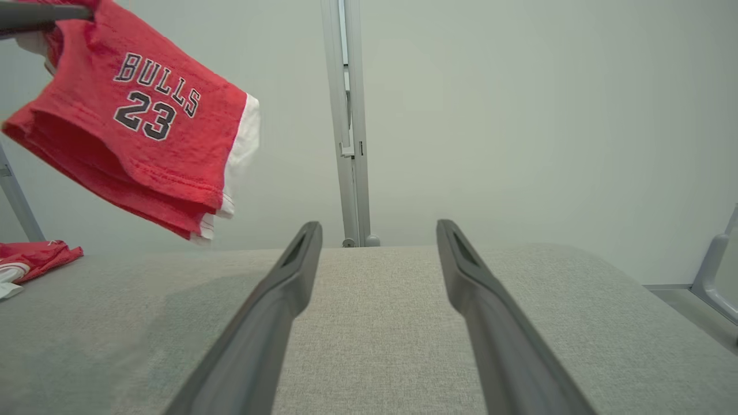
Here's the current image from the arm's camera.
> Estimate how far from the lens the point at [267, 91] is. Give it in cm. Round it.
66 cm
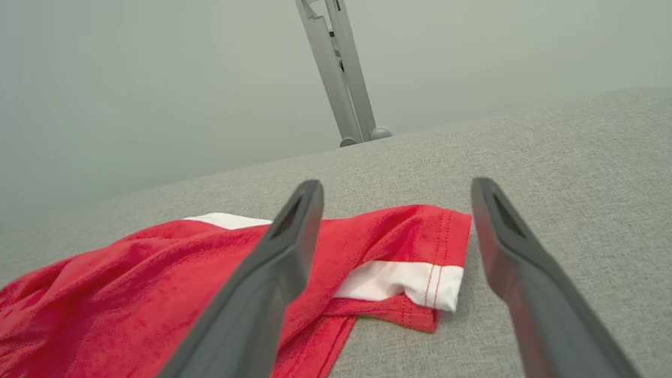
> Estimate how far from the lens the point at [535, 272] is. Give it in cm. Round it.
7 cm
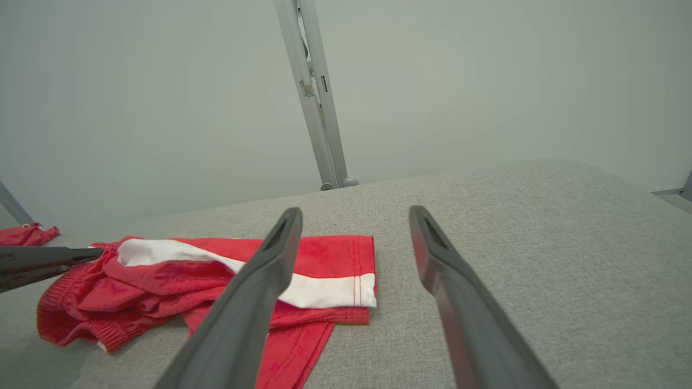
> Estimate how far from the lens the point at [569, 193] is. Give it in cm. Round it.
31 cm
